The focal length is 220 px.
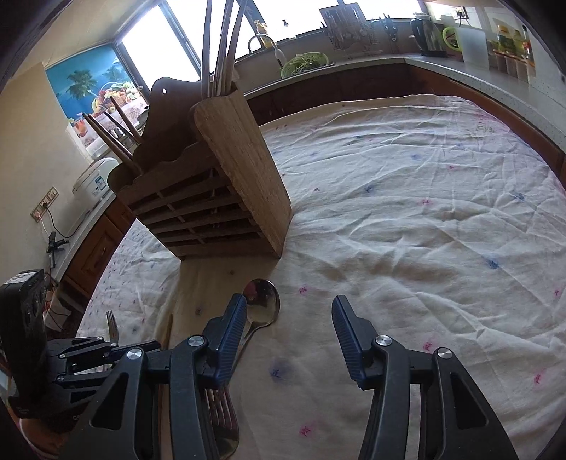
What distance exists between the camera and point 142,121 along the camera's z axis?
125.3cm

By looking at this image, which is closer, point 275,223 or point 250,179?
point 250,179

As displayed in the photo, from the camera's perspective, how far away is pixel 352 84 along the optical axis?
2.671 ft

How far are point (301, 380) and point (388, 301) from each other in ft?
0.245

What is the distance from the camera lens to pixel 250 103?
38.80 inches

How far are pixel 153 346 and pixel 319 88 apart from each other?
114.7cm

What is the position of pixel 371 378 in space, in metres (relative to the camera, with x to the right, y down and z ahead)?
(0.030, 0.049, 0.064)

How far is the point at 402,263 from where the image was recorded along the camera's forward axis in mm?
140

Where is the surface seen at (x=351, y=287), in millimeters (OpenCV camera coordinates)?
(44, 31, 145)

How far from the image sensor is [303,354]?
127mm

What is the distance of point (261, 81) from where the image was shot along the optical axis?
1.281 meters

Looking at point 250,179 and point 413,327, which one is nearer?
point 413,327

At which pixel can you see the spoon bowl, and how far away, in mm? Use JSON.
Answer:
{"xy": [264, 301], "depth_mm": 149}

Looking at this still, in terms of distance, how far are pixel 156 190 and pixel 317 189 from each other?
163 millimetres

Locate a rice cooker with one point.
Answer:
(94, 177)

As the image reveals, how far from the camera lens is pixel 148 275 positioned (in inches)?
10.06

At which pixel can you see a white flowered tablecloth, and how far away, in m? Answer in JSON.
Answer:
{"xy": [425, 212], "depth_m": 0.157}

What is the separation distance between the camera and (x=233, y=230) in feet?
0.571

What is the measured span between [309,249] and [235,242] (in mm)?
65

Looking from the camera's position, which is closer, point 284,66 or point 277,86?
point 277,86
